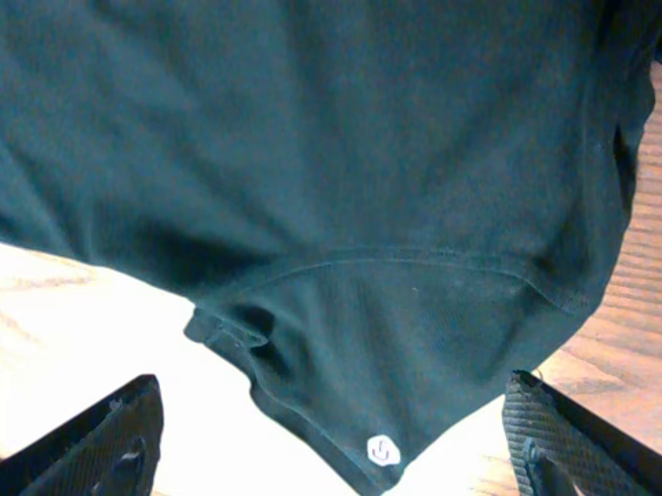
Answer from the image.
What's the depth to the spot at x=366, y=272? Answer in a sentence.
The spot at x=366, y=272 is at a depth of 21.5cm.
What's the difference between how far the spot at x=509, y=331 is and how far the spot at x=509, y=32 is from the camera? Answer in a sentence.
The additional distance from the camera to the spot at x=509, y=331, beyond the spot at x=509, y=32, is 3.9cm.
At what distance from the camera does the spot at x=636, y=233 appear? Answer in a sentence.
Seen from the camera, the spot at x=636, y=233 lies at a depth of 18.4cm.
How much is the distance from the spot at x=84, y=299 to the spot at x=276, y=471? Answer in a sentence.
The segment joining the spot at x=84, y=299 and the spot at x=276, y=471 has a length of 16.4cm.
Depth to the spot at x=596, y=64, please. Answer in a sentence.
From the look of it, the spot at x=596, y=64 is 16.1cm from the camera.
